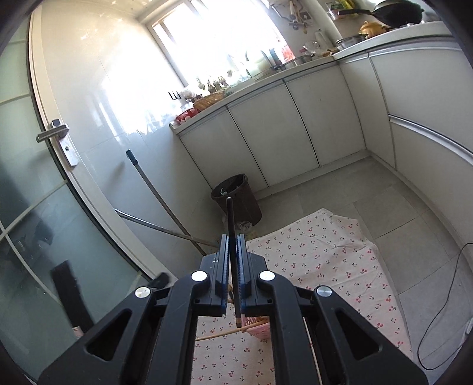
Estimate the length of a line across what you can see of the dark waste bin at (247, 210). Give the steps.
Physical span ≈ 32.2 cm
Edges: (226, 179), (243, 222)
Apparent span = √((243 − 226)² + (222 − 179)²) = 46 px
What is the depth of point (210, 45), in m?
1.337
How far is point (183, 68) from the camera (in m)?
1.506
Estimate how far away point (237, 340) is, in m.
0.355
